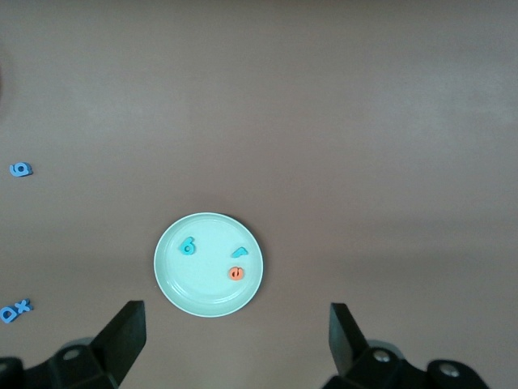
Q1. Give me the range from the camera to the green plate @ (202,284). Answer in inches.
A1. 23

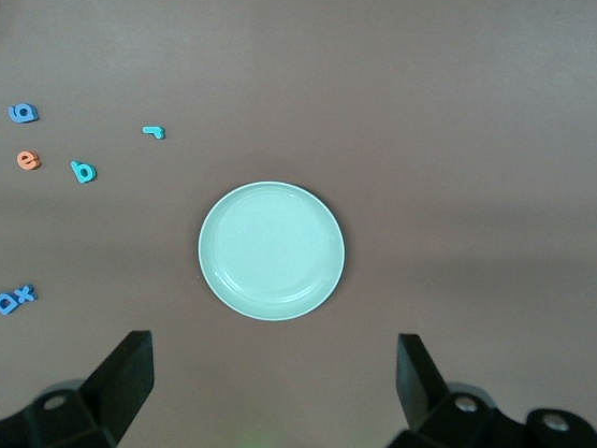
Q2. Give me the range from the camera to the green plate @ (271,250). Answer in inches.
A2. 23

